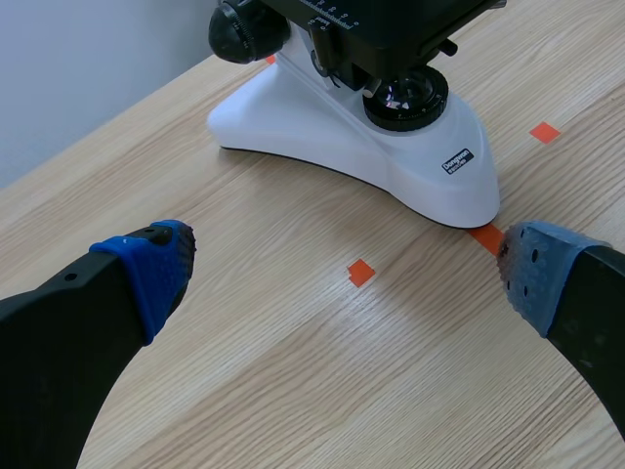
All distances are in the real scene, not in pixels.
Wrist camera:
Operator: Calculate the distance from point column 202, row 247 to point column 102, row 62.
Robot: Around 99.7 centimetres.
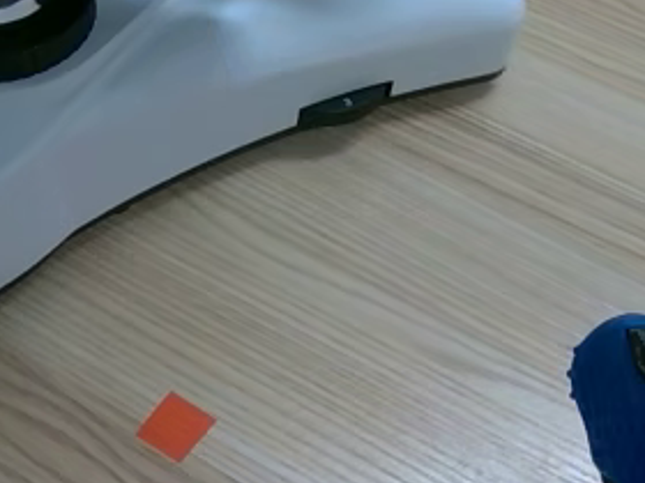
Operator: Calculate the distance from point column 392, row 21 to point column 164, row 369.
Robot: Around 15.8 centimetres.
